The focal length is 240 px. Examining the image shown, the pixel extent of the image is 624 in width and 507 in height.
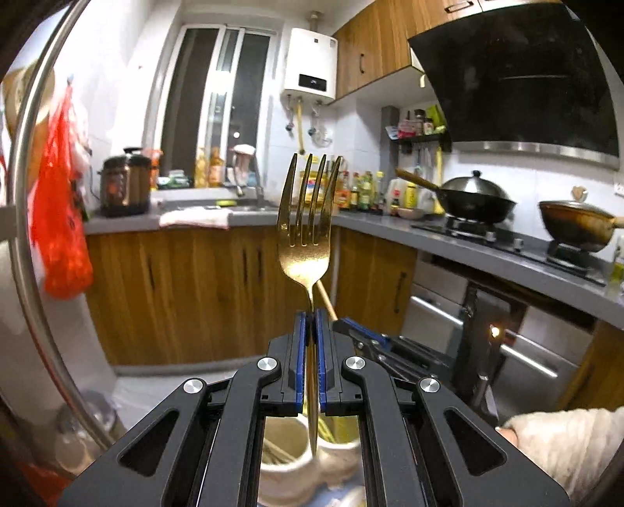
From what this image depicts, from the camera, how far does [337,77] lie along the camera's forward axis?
4.138 feet

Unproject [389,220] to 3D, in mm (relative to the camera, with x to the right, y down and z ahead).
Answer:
(333, -164, 1005)

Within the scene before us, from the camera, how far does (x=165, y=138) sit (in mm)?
1212

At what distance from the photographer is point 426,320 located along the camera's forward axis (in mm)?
662

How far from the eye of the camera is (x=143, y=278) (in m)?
0.79

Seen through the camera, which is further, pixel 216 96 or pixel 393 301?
pixel 216 96

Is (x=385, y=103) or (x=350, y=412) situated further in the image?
(x=385, y=103)

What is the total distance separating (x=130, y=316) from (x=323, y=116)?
1639 millimetres

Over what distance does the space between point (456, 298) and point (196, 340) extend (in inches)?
40.71

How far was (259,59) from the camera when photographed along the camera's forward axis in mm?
1309

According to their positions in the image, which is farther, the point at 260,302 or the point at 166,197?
the point at 166,197

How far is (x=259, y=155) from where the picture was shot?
149.8 centimetres

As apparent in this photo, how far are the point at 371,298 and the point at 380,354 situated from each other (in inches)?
29.57

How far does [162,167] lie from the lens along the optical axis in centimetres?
124.9

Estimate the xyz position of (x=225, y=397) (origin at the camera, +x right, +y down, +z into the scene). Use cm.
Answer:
(-2.9, 4.7, 6.7)

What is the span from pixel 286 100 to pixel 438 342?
1.56 m

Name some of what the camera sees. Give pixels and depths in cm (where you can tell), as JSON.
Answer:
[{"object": "cream ceramic utensil holder", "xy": [286, 446]}, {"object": "gold fork", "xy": [304, 261], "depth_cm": 14.1}]

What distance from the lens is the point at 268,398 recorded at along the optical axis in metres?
0.07
